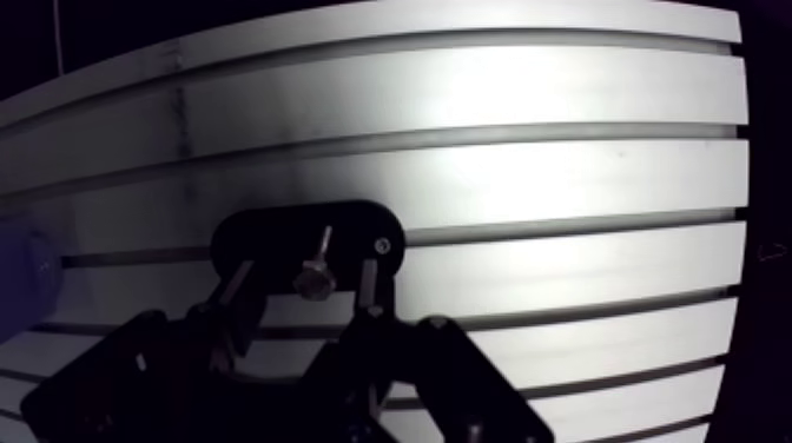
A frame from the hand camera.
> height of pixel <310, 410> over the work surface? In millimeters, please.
It's 150 mm up.
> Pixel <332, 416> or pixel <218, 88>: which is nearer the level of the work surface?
Pixel <218, 88> is lower.
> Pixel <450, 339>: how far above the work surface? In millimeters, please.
It's 113 mm up.
